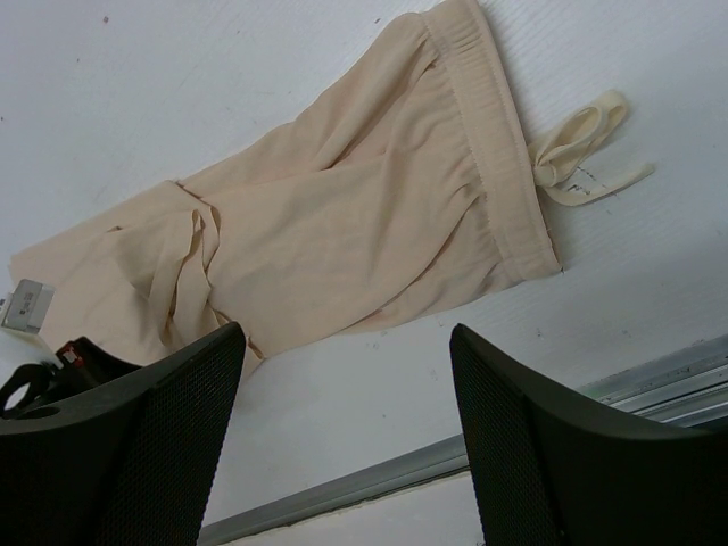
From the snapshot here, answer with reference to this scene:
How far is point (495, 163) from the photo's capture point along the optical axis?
0.909 feet

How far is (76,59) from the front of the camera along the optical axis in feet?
1.41

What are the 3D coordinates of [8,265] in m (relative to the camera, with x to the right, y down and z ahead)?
(-0.464, -0.019, 0.573)

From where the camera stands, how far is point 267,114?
1.186ft

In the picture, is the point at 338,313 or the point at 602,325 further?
the point at 338,313

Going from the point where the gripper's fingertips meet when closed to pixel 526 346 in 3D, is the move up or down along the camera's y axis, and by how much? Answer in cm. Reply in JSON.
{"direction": "down", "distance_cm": 3.3}

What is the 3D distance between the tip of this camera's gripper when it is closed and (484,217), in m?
0.18

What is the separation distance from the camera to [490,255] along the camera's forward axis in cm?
30.8

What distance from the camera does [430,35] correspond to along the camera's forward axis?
279 mm

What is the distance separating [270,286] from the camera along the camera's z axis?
400mm

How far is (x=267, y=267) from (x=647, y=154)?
29.3cm

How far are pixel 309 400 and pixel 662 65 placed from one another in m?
0.37

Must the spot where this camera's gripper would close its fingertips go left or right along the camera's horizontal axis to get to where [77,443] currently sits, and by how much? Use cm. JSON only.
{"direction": "left", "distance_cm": 3.5}

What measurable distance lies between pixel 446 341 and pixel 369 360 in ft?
0.24

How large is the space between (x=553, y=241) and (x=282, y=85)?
236 millimetres

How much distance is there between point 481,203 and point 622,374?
157 mm

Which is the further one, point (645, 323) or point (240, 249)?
point (240, 249)

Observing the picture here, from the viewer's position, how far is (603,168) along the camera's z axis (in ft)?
0.91

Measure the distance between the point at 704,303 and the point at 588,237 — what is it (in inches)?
3.13

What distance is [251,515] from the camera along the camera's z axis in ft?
1.72

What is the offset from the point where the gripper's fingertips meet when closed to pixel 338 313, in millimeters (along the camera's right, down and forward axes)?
(-16, 12, 232)

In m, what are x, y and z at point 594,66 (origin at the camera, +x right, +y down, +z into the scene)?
(0.137, -0.127, 0.263)

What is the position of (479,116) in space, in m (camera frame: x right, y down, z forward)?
(0.072, -0.102, 0.278)

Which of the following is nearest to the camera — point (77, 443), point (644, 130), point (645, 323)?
point (77, 443)

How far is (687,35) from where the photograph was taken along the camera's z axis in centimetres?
24.2

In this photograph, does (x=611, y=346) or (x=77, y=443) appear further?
(x=611, y=346)

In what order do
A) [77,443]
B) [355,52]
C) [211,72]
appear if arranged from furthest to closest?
[211,72]
[355,52]
[77,443]
